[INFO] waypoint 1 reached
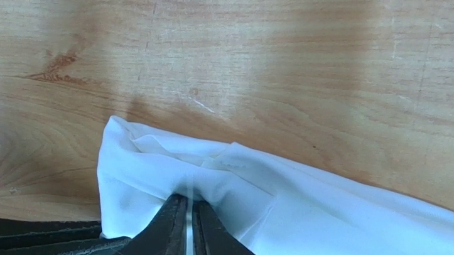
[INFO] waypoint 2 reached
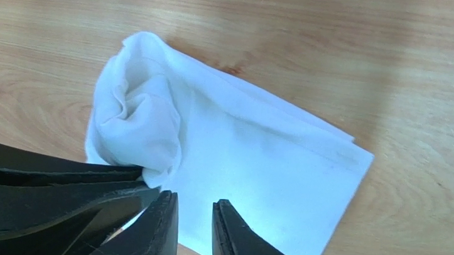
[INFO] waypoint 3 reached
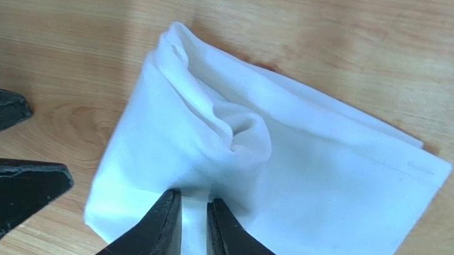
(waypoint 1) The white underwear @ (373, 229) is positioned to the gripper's right.
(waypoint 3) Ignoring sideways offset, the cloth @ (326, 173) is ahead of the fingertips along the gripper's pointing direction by 0.8 cm.
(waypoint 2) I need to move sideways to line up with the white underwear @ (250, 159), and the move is 2.5 cm right.
